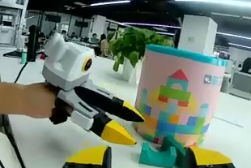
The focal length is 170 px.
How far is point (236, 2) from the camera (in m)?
3.327
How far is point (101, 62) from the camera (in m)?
1.519
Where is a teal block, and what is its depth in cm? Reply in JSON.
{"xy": [159, 154], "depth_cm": 27.2}
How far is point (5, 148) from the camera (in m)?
0.190
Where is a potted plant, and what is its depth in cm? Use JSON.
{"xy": [133, 45], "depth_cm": 80.4}
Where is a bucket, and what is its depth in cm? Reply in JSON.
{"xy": [181, 96], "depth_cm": 32.1}
